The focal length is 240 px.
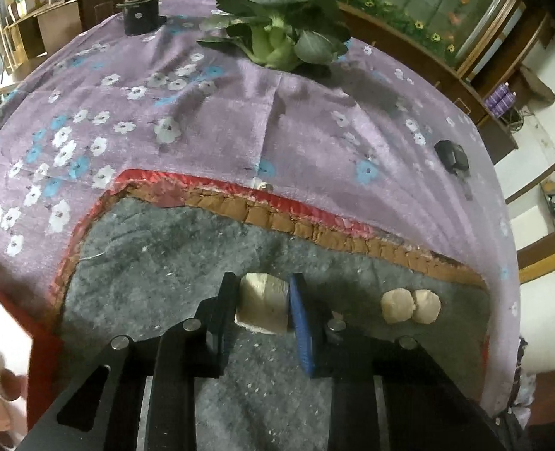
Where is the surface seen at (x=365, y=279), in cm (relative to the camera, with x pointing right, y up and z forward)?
(6.1, -3.7, 15.5)

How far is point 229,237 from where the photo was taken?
140mm

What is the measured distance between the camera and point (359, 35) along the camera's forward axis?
806 millimetres

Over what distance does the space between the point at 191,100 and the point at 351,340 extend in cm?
21.6

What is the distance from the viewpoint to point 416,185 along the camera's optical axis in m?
0.217

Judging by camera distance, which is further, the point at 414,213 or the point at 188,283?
the point at 414,213

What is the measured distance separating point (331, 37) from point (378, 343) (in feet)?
0.845

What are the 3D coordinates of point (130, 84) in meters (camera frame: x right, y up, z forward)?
(-0.150, 0.146, 0.180)

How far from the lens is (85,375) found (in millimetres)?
44

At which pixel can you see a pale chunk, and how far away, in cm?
[263,304], 11.3 cm

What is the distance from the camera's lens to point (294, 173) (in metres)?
0.180

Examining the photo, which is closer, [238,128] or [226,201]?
[226,201]

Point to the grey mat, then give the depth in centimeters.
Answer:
[172, 250], 12.9 centimeters

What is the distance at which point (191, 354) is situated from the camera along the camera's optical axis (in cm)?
6.5

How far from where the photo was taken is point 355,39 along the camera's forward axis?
0.369 m

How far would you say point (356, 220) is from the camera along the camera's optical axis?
172 millimetres

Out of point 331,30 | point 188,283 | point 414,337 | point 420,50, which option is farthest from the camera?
point 420,50

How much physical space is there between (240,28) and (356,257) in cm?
27.7

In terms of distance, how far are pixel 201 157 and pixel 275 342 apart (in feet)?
0.447
